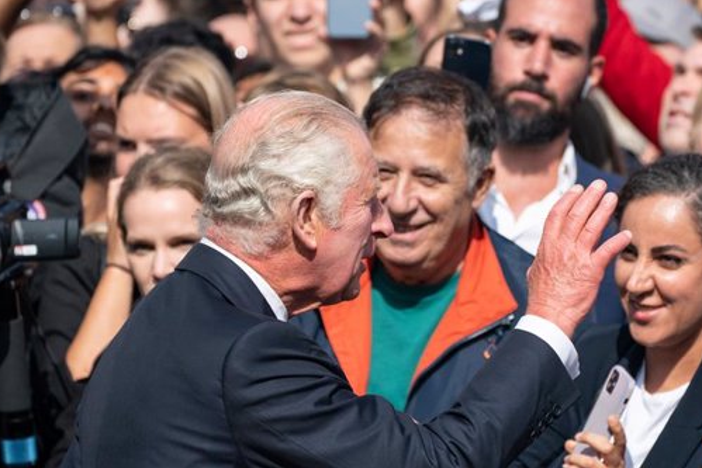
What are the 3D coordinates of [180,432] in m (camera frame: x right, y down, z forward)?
(-0.31, 0.36, 6.17)

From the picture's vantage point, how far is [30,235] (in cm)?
837

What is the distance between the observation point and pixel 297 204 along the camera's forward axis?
21.0 ft

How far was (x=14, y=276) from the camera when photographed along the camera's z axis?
8624mm

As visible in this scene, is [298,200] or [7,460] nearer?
[298,200]

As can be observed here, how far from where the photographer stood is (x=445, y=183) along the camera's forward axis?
892 cm

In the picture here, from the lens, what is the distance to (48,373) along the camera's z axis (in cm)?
932

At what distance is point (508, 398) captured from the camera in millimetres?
6411

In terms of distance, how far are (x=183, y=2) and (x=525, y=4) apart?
7.25m

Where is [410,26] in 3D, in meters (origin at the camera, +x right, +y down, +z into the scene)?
(0.25, -0.89, 14.51)

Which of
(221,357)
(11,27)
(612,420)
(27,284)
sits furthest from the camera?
(11,27)

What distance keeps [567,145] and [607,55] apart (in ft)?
6.20

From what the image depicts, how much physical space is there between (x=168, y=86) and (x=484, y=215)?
1254 mm

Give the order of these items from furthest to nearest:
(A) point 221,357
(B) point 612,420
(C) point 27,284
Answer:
(C) point 27,284 > (B) point 612,420 > (A) point 221,357

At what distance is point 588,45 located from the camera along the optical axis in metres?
11.1

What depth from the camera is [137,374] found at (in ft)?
20.8

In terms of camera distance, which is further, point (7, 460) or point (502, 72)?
point (502, 72)

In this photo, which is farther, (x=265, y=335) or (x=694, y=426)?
(x=694, y=426)

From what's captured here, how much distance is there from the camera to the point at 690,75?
42.1 feet

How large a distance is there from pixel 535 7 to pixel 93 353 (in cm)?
205

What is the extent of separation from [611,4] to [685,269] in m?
4.39

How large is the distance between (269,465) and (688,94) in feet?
22.5

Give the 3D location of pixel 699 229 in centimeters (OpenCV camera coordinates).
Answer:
(85, -1, 824)
